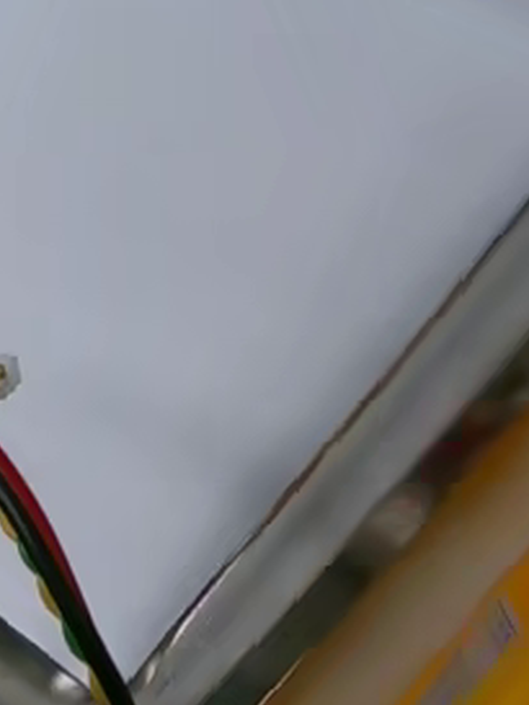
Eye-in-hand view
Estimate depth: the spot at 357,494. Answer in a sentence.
I'd estimate 224 mm.
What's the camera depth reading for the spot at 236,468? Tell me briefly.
Looks like 248 mm.
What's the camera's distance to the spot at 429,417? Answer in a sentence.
That's 217 mm.
